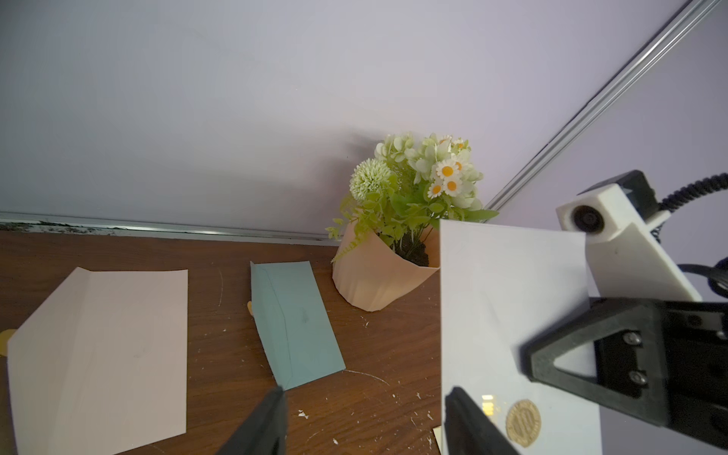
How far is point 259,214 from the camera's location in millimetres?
485

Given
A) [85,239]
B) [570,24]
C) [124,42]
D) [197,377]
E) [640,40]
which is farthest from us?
[640,40]

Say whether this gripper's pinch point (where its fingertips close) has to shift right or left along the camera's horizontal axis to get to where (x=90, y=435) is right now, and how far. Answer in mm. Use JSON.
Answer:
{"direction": "left", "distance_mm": 285}

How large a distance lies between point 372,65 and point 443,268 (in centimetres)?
33.7

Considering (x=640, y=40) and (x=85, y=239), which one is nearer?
(x=85, y=239)

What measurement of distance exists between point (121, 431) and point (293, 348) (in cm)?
20.7

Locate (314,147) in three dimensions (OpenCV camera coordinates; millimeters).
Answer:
(-82, -154, 423)

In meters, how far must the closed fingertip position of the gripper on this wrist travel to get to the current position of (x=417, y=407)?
0.44

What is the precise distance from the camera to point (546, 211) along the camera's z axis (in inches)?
25.42

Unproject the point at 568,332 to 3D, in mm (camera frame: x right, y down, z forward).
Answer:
(115, 45, 144)

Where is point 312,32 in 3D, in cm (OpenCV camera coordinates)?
(-6.3, -24.3, 30.9)

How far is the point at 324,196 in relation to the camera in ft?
1.68

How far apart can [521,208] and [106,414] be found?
0.86 m

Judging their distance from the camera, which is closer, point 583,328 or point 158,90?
point 583,328

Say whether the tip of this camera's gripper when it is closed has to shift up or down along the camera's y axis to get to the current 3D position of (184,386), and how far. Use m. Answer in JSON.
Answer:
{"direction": "down", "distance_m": 0.115}

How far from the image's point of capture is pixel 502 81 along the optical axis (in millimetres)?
468

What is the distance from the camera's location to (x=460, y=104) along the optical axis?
1.543 feet

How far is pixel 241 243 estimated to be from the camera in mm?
484

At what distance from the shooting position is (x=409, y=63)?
38.0 cm

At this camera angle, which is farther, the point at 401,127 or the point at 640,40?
the point at 640,40

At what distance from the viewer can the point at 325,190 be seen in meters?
0.50

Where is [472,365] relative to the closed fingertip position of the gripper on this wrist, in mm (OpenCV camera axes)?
(57, 8, 40)

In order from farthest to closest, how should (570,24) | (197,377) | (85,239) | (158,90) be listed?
(570,24), (85,239), (197,377), (158,90)

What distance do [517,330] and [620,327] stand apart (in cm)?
5.6

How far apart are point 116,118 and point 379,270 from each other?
38.4cm

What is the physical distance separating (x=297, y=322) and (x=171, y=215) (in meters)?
0.27

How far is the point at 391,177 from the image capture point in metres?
0.34
